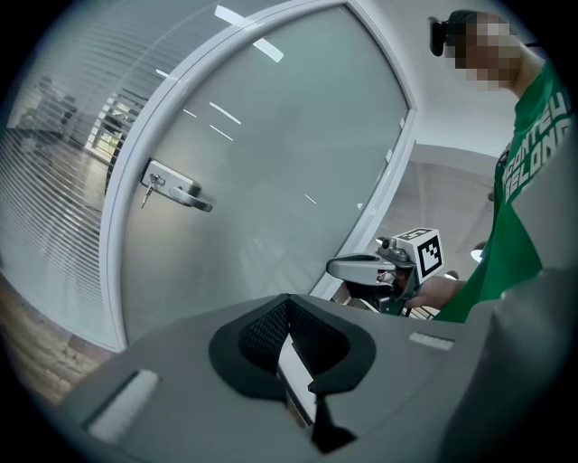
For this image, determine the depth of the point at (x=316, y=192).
I'd say 541 millimetres.

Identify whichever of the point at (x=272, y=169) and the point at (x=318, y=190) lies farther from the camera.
Farther: the point at (x=318, y=190)

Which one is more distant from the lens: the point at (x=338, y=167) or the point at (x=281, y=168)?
That's the point at (x=338, y=167).

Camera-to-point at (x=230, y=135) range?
The point at (x=230, y=135) sits about 330 millimetres away.

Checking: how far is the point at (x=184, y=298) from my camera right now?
Depth: 437 millimetres.

